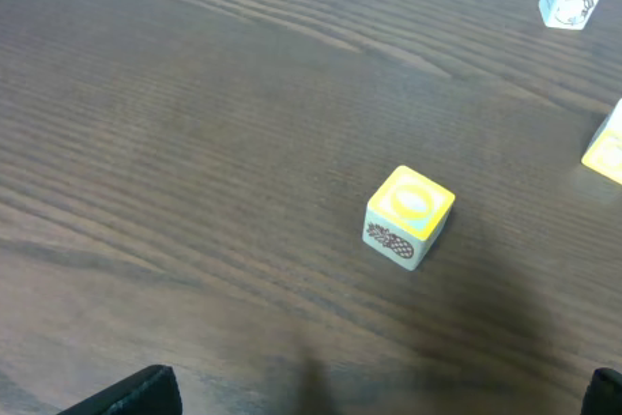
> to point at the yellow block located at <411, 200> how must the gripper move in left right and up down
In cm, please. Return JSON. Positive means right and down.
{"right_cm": 1.5, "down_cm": 0.0}
